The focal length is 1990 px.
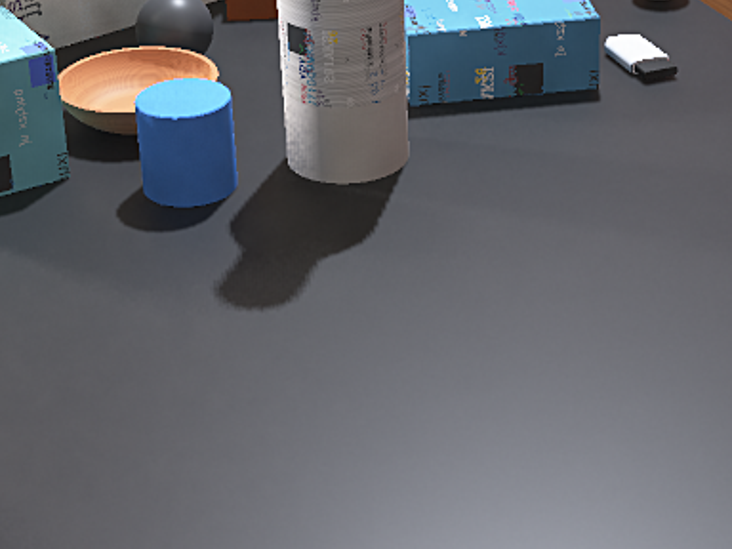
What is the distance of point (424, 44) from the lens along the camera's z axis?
101.8cm

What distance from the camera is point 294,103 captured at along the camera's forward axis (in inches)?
37.44

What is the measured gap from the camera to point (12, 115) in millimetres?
945

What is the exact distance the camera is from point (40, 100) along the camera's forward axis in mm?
950

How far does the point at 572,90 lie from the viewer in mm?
1042

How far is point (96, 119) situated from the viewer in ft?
3.26

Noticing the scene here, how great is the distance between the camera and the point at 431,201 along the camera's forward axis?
939mm

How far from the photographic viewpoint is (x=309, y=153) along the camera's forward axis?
3.141ft
